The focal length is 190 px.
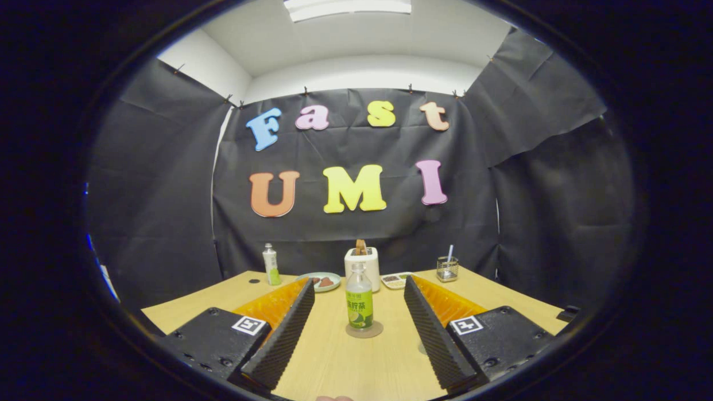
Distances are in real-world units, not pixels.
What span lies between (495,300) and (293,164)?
118.2cm

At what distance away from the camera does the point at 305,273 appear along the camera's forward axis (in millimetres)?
887

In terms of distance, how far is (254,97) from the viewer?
1.140m

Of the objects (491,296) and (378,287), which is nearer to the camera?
(491,296)

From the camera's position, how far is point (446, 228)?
3.131ft

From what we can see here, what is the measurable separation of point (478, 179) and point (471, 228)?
360 millimetres

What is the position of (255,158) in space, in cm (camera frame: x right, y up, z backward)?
(-63.5, 30.5, -100.6)

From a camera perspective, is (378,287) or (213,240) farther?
(213,240)

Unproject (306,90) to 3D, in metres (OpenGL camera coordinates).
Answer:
(-0.380, 0.938, -1.102)

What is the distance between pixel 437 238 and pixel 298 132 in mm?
1110

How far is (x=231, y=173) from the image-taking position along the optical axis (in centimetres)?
94.1

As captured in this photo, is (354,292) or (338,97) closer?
(354,292)

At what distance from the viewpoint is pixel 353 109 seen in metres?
1.084

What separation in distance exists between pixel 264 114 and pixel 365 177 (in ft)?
2.980

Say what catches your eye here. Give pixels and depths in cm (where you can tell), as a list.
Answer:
- wooden table (357, 369)
- round brown coaster (364, 331): 32.6 cm
- glass (447, 269)
- small tray (395, 279): 67.2 cm
- clear bottle (359, 299)
- white toaster (363, 266)

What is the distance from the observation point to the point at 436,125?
1.053m

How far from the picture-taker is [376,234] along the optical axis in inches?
37.28

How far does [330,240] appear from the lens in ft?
3.074
